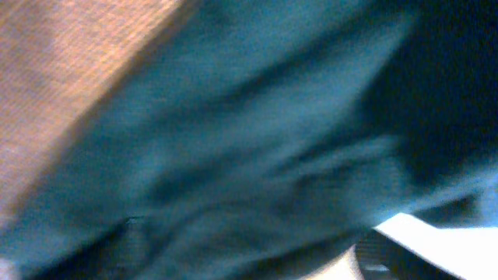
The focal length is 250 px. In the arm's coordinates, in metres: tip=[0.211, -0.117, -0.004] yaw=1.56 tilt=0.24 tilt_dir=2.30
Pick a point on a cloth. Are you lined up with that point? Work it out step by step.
Cloth: at (298, 124)
Spot straight below the gripper: (240, 211)
Offset right in the image ~ 0.023 m
Offset up in the image ~ 0.037 m
Image right, in the arm's axes = (cos(yaw), sin(yaw)) = (cos(1.56), sin(1.56)) = (0.011, 1.000)
Image up, in the arm's axes = (-sin(yaw), cos(yaw)) = (-1.000, 0.011)
Move = offset right * image right + offset up * image up = 0.023 * (0.011, 1.000) + 0.037 * (-1.000, 0.011) = (-0.037, 0.023) m
New position = tip + move = (0.211, -0.117) + (-0.037, 0.023) = (0.174, -0.094) m
Length of the move = sqrt((-0.037)**2 + 0.023**2) = 0.044 m
Lined up (within 0.02 m)? 0.044 >= 0.02, so no
